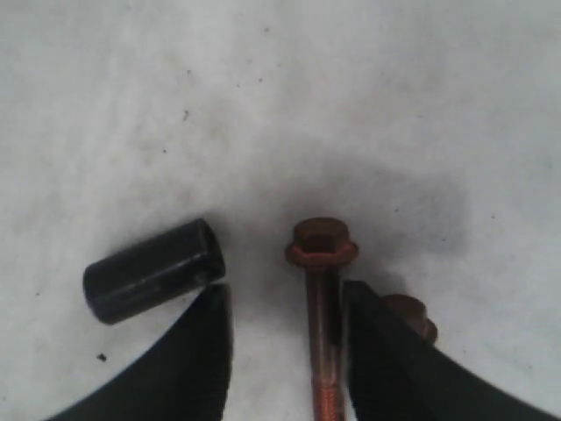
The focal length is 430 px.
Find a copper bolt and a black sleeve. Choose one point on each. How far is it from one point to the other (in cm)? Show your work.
Copper bolt: at (322, 299), depth ≈ 11.8 cm
Black sleeve: at (153, 271), depth ≈ 11.0 cm
Difference across the image ≈ 4.4 cm
Depth difference = 11.8 − 11.0 = 0.8 cm
Straight-line distance = √(difference across the image² + depth difference²) = √(4.4² + 0.8²) = 4.5 cm
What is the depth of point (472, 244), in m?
0.13
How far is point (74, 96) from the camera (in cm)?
11.7
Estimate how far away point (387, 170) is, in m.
0.13
